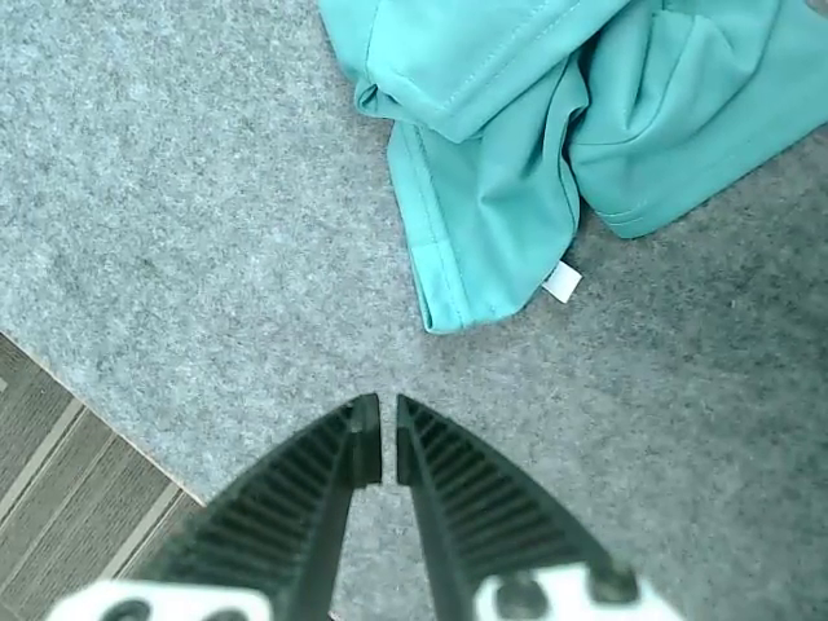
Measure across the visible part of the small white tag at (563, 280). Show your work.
Physical size ~ 1.4 cm
Edges: (552, 295), (572, 269)
Size in the image = sqrt((572 - 552)**2 + (295 - 269)**2) = 33 px
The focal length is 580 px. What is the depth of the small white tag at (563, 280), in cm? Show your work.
Distance from the camera = focal length * physical size / size in the image = 580 * 1.4 / 33 = 24.6 cm
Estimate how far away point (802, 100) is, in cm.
22.8
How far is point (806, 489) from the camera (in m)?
0.248
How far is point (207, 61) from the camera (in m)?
0.270
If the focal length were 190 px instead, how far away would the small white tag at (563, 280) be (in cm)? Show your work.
Distance from the camera = focal length * physical size / size in the image = 190 * 1.4 / 33 = 8.1 cm
